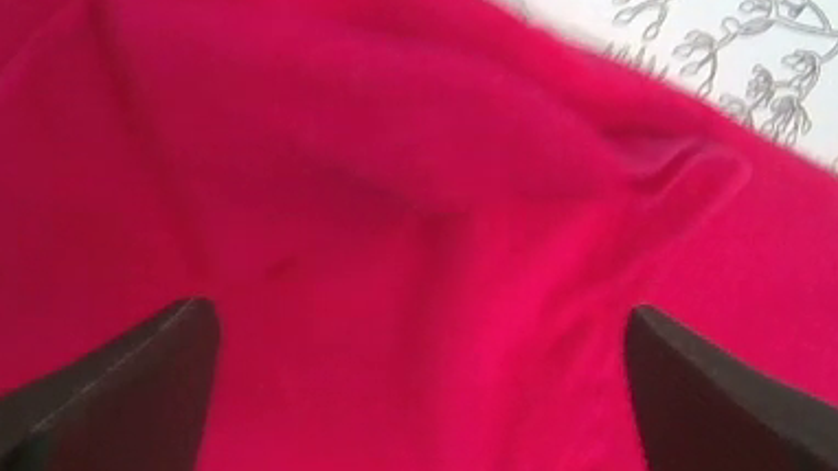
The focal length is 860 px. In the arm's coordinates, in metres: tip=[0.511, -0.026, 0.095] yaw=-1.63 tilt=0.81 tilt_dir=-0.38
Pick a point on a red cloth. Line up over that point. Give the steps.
Red cloth: at (75, 75)
Spot straight below the gripper: (330, 263)
Offset right in the image ≈ -0.057 m
Offset up in the image ≈ 0.045 m
Image right, in the arm's axes = (cos(yaw), sin(yaw)) = (cos(-1.63), sin(-1.63)) = (-0.059, -0.998)
Image up, in the arm's axes = (-sin(yaw), cos(yaw)) = (0.998, -0.059)
Move = offset right × image right + offset up × image up = -0.057 × (-0.059, -0.998) + 0.045 × (0.998, -0.059) = (0.048, 0.054) m
Goal = tip + move = (0.511, -0.026) + (0.048, 0.054) = (0.559, 0.028) m
Distance to move = √(0.048² + 0.054²) = 0.072 m
Lined up to begin with (within 0.02 m)? 0.072 ≥ 0.02, so no
